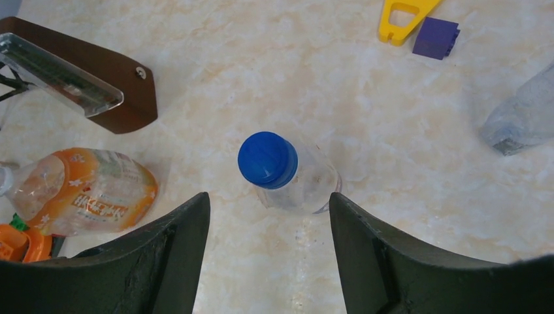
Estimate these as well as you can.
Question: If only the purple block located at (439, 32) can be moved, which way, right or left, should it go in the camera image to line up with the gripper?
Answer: Left

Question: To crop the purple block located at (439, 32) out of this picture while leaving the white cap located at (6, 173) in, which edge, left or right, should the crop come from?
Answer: Right

